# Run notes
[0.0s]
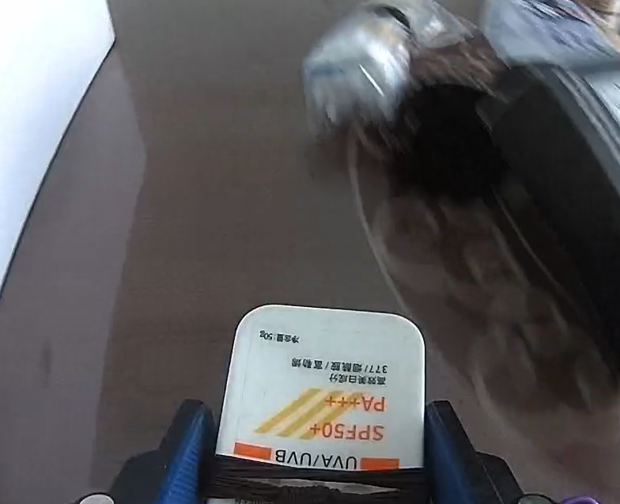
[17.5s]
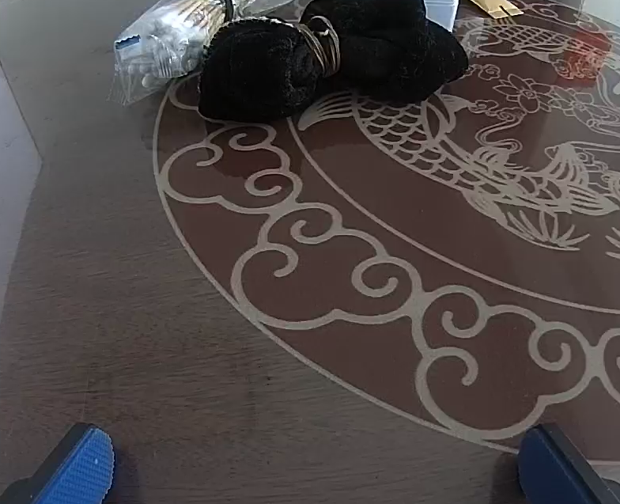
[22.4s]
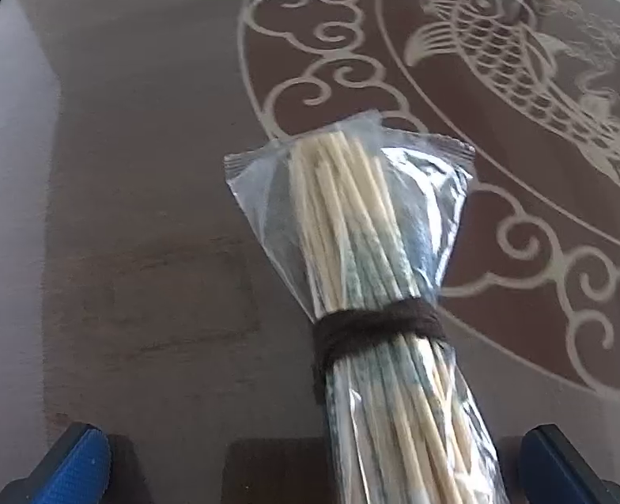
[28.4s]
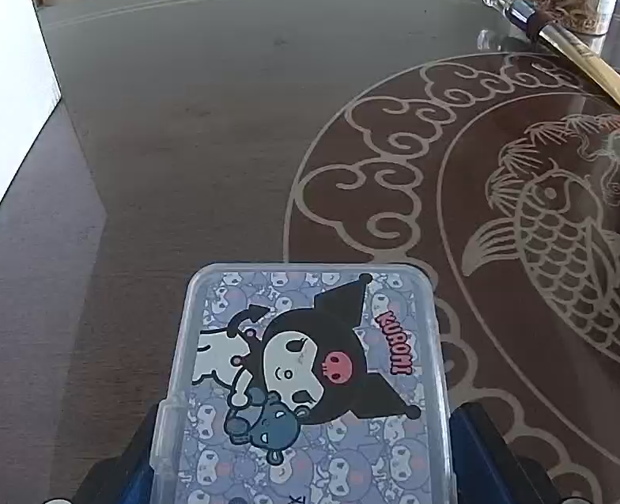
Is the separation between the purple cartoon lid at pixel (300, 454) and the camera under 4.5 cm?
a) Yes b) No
b

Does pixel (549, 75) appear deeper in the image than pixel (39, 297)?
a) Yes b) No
a

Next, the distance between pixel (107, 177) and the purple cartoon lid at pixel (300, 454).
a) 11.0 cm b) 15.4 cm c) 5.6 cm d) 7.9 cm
b

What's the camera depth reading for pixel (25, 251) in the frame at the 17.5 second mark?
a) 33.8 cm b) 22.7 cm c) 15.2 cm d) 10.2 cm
c

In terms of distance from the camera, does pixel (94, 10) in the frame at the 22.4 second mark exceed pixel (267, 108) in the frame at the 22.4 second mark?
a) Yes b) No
a

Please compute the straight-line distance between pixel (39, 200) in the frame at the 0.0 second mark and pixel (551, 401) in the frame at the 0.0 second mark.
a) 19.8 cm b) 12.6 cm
a

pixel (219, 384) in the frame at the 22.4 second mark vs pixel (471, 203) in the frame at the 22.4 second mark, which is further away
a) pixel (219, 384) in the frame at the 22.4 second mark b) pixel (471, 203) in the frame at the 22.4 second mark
b

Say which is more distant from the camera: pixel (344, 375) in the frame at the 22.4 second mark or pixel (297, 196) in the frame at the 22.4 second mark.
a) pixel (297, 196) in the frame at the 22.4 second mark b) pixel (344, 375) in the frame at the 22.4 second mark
a

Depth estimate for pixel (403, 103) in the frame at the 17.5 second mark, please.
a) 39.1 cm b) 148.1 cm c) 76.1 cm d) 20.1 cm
d

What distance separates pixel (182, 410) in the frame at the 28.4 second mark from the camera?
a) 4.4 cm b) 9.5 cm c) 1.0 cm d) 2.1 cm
b

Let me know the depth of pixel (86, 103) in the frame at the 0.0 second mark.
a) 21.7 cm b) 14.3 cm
a

